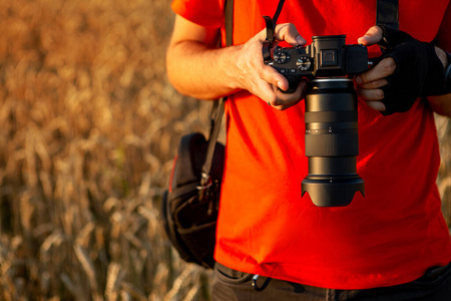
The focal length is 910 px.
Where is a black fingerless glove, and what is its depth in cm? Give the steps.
Pixel: (410, 70)
Endpoints: (405, 32), (411, 106)
Size in pixels = √((411 − 405)² + (106 − 32)²) = 74 px
Actual size ≈ 9.8 cm
Distance from the camera = focal length × actual size ÷ size in pixels = 910 × 9.8 ÷ 74 = 120.5 cm
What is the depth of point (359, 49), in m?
1.172
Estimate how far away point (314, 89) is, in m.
1.209
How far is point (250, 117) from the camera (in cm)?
132.2
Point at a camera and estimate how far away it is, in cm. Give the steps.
Pixel: (328, 113)
Endpoints: (320, 37), (336, 206)
Size in pixels = √((336 − 320)² + (206 − 37)²) = 170 px
Actual size ≈ 22.3 cm
Distance from the camera = focal length × actual size ÷ size in pixels = 910 × 22.3 ÷ 170 = 119.4 cm
